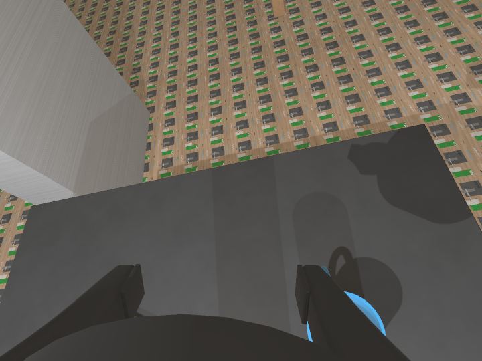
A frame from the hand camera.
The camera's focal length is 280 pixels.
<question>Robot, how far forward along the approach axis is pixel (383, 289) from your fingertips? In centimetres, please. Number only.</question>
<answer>22</answer>
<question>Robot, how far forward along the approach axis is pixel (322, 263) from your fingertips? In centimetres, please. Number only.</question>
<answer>26</answer>
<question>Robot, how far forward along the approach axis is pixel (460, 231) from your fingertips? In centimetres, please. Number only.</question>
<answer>25</answer>
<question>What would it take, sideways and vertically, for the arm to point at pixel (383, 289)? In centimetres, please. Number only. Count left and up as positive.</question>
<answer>-20, -19</answer>
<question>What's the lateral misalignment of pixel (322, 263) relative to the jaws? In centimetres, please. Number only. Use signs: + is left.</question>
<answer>-13</answer>
